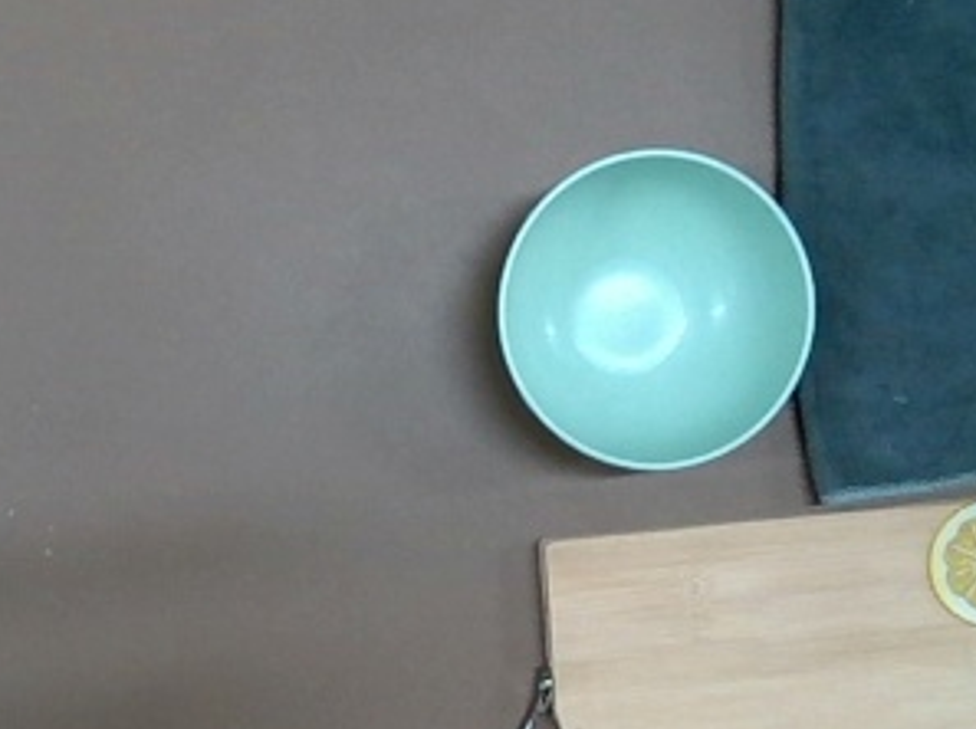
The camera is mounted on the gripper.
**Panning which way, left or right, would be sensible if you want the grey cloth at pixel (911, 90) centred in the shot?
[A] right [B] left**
A

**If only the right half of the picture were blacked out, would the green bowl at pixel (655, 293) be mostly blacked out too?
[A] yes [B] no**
A

